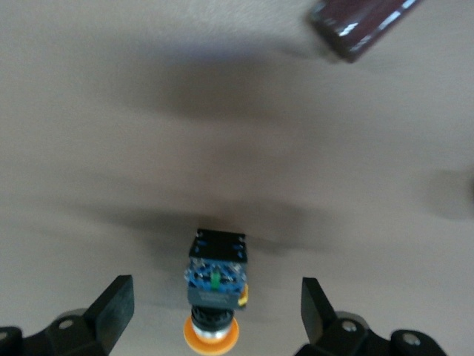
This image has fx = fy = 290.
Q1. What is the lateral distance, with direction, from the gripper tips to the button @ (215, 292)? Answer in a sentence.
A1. That's 3 mm left.

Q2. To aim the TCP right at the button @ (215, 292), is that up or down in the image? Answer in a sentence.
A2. It's down.

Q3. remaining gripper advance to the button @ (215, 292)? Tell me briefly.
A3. About 10 mm, forward only.

